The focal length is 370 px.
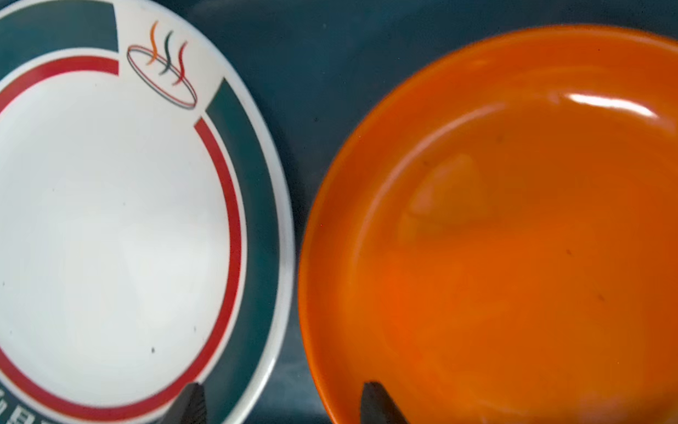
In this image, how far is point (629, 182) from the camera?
12.6 centimetres

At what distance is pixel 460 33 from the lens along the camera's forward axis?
0.429ft

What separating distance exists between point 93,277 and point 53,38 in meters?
0.092

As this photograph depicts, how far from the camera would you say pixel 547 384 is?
0.448 ft

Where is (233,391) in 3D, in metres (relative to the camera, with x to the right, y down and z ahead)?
(-0.038, 0.060, 0.130)

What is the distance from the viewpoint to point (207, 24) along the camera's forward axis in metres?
0.131

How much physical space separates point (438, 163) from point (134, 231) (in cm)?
11.8

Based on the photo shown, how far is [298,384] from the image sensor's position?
0.147 meters

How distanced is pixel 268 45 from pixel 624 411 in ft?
0.533

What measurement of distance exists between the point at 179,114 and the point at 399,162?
0.081m

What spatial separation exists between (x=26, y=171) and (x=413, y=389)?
6.95 inches

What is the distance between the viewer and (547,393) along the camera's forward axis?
0.449 feet

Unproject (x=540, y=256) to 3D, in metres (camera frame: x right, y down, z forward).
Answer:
(0.064, 0.013, 0.133)

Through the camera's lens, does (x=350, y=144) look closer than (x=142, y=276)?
Yes

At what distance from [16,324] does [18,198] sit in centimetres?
5.3

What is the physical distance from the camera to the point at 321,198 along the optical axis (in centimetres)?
11.8

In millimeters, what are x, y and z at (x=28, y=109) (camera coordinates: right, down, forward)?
(-133, -41, 137)

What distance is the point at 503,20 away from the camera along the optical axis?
130 millimetres

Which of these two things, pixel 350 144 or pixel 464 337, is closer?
pixel 350 144

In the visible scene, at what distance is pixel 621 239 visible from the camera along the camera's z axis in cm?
13.0
